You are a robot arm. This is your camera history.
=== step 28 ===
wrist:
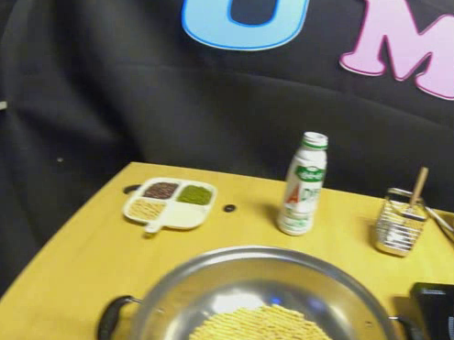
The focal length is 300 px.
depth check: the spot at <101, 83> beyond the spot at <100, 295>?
Yes
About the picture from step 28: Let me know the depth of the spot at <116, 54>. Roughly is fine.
664 millimetres
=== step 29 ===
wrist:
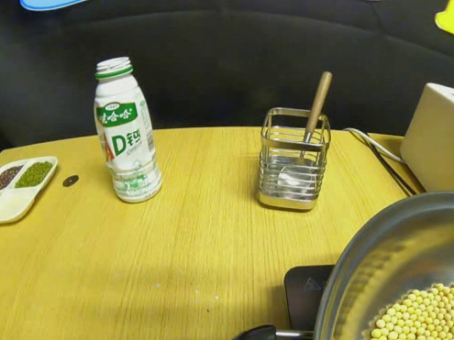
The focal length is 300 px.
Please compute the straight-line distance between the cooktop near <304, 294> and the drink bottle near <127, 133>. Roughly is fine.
262 millimetres
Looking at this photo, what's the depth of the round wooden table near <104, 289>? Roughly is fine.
259 millimetres
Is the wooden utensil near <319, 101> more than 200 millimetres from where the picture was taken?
Yes
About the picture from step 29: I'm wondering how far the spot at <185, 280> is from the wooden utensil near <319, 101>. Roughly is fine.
293 millimetres
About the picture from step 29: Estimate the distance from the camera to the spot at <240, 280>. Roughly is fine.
262 millimetres
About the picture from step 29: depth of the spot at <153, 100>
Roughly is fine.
608 millimetres
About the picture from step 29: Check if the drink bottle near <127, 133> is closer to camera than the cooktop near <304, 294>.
No
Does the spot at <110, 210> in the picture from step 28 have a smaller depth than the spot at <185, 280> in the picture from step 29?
No
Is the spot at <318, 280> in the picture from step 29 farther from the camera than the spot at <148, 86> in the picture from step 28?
No
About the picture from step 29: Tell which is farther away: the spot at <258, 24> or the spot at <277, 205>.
The spot at <258, 24>
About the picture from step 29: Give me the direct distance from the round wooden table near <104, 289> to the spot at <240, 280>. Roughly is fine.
142 millimetres
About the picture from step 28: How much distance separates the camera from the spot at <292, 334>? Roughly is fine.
303 millimetres
